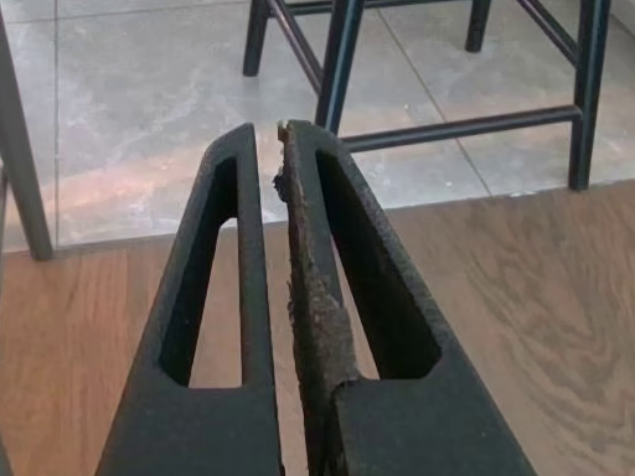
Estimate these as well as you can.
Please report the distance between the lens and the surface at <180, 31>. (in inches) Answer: 55.6 in
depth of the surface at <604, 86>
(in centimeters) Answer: 136.9 cm
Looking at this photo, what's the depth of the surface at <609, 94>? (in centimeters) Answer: 135.1 cm
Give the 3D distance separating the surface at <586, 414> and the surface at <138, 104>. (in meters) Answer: 0.771 m
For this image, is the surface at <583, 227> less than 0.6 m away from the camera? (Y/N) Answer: N
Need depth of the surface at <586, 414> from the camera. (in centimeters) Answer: 92.8 cm
